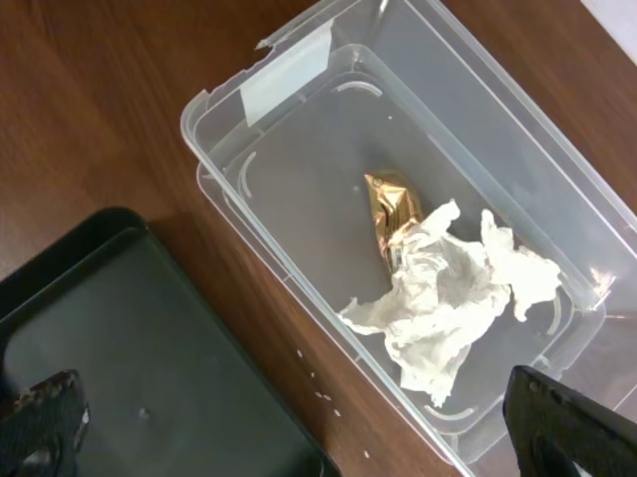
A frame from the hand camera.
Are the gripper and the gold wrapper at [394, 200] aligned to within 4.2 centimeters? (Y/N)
N.
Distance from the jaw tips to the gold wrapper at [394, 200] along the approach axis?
Roughly 24.4 centimeters.
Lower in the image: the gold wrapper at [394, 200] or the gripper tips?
The gripper tips.
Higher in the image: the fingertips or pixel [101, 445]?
The fingertips.
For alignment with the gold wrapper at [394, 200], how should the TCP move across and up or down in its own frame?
7.3 centimeters right, 4.8 centimeters down.
